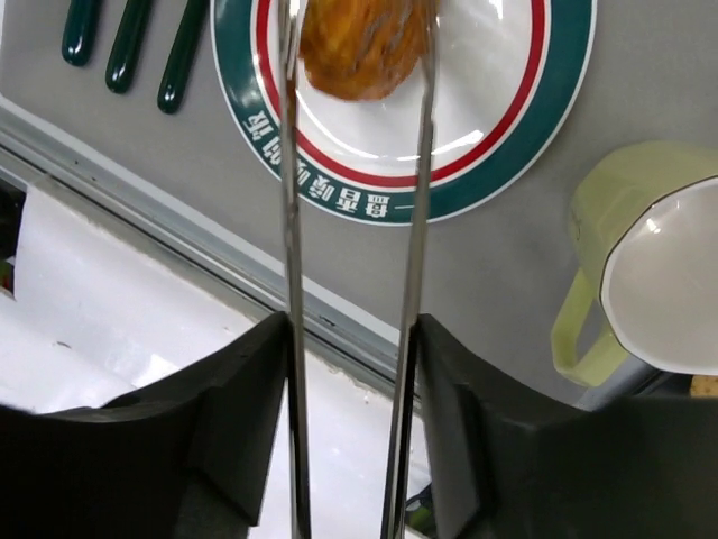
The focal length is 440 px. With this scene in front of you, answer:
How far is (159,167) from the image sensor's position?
0.31m

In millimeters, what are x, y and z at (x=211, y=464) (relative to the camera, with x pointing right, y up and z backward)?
(-31, -39, -85)

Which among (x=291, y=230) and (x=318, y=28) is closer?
(x=318, y=28)

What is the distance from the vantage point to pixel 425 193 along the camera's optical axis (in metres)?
0.26

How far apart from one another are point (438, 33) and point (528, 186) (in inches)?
4.01

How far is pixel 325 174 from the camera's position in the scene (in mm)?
276

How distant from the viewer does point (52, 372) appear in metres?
0.43

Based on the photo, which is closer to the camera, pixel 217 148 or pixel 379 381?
pixel 217 148

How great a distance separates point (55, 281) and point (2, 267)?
2.14 inches

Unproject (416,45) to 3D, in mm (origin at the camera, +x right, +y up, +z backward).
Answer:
(25, 114, -226)

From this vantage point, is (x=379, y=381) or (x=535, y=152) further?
(x=379, y=381)

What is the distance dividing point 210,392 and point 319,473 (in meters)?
0.37

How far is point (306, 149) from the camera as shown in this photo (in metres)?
0.27

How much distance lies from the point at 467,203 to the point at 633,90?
10.5 centimetres

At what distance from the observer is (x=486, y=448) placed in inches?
2.85

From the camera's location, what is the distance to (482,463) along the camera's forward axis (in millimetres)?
74

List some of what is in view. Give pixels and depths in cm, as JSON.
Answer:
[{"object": "pale yellow-green ceramic mug", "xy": [662, 282], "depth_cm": 21.6}]

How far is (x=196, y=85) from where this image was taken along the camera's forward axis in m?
0.28
